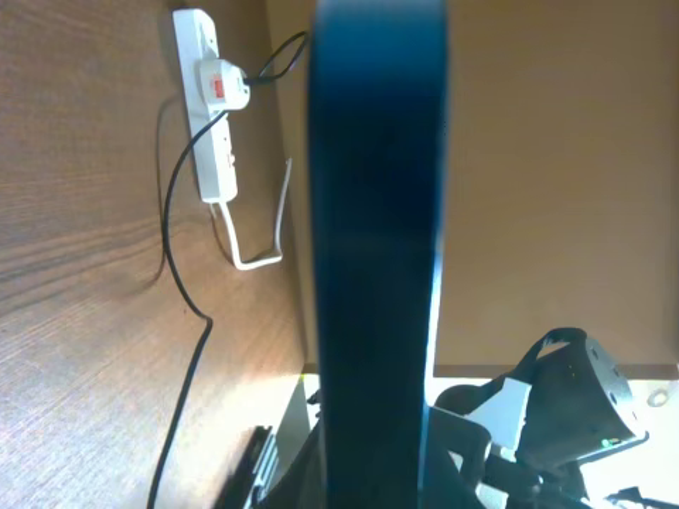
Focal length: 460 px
| the spot at pixel (266, 132)/the spot at pixel (235, 399) closer to camera | spot at pixel (235, 399) |
| depth at the spot at pixel (521, 291) (millimeters) | 892 |
| the spot at pixel (252, 212) z distance from camera (millimeters) | 713 |
| the spot at pixel (579, 161) camera depth (millimeters) | 821 |
| the spot at pixel (521, 291) to the spot at pixel (235, 399) dist (millimeters) | 585 |
